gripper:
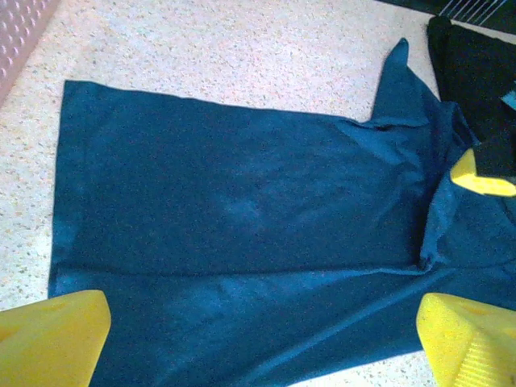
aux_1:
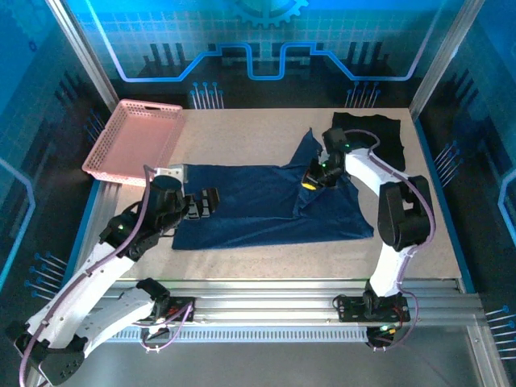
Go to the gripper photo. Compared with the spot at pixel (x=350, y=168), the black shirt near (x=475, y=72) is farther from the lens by 12.1 centimetres.
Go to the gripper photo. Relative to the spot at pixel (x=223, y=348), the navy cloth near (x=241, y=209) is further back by 6.0 centimetres.
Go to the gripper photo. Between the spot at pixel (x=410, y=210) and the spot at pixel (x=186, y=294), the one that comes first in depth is the spot at pixel (x=186, y=294).
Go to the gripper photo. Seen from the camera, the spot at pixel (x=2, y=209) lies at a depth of 28.3 centimetres.
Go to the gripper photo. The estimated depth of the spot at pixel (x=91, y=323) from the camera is 8.6 centimetres.
